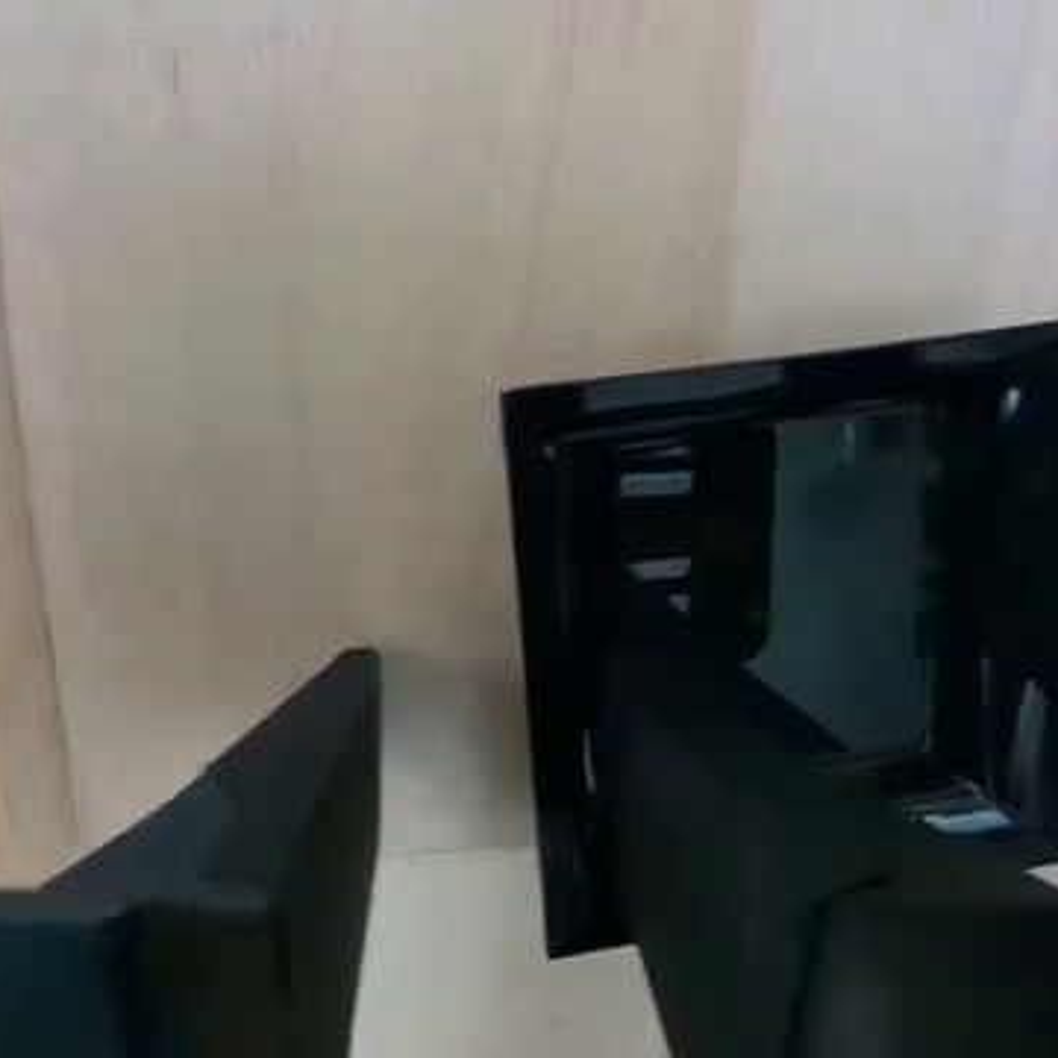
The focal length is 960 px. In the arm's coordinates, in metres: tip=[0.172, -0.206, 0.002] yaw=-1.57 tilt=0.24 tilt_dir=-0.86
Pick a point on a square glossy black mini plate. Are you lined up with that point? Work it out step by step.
Square glossy black mini plate: at (850, 574)
Where the gripper would land: (490, 684)
Gap right in the picture: about 0.038 m
Gap up in the picture: about 0.015 m
Picture right, in the arm's axes = (cos(yaw), sin(yaw)) = (cos(-1.57), sin(-1.57)) = (0.001, -1.000)
Picture up, in the arm's axes = (-sin(yaw), cos(yaw)) = (1.000, 0.001)
Move = gap right * picture right + gap up * picture up = 0.038 * (0.001, -1.000) + 0.015 * (1.000, 0.001) = (0.015, -0.038) m
New position = tip + move = (0.172, -0.206) + (0.015, -0.038) = (0.187, -0.244) m
Length of the move = sqrt(0.015^2 + (-0.038)^2) = 0.041 m
Lined up (within 0.02 m)? 0.041 >= 0.02, so no
